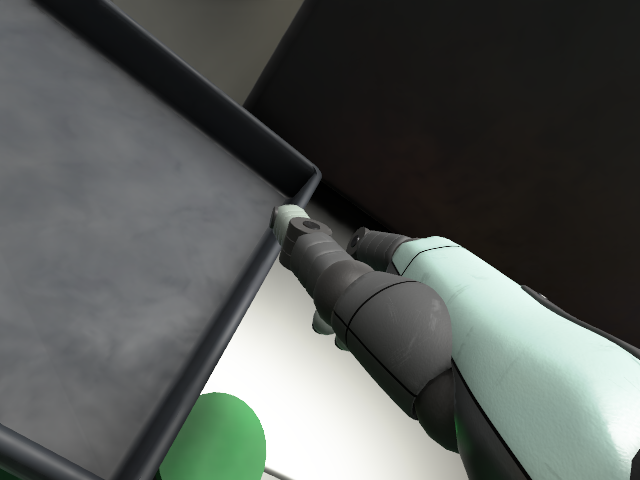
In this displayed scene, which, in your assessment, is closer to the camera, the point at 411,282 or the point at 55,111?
the point at 411,282

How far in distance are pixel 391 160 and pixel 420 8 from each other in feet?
0.47

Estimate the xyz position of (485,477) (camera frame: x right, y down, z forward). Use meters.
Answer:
(0.030, 0.043, 0.073)

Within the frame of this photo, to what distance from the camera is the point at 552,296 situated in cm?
50.3

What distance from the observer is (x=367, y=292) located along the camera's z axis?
112 millimetres

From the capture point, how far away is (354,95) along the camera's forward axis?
1.264 ft

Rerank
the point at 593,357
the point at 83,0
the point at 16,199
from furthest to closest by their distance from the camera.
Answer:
1. the point at 83,0
2. the point at 16,199
3. the point at 593,357

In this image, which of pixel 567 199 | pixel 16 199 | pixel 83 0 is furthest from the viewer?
pixel 567 199

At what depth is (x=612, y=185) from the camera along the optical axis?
1.273 ft

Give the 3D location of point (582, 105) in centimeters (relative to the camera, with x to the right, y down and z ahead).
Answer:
(22.4, -11.5, 34.6)

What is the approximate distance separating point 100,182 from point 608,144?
1.410ft

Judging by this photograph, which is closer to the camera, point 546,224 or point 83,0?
point 83,0

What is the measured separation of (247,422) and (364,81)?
0.989ft

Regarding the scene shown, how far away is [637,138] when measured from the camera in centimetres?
35.4

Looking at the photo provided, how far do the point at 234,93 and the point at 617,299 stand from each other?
20.21 inches

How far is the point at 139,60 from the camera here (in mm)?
367

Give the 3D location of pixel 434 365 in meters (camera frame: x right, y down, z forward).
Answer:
(0.026, 0.028, 0.092)

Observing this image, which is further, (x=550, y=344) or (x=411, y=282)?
(x=411, y=282)

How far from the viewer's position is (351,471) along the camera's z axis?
0.31 metres

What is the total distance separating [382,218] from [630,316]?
1.080 ft

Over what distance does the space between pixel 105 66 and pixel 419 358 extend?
395 mm

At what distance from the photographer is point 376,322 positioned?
10.5 centimetres

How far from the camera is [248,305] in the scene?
0.27 metres
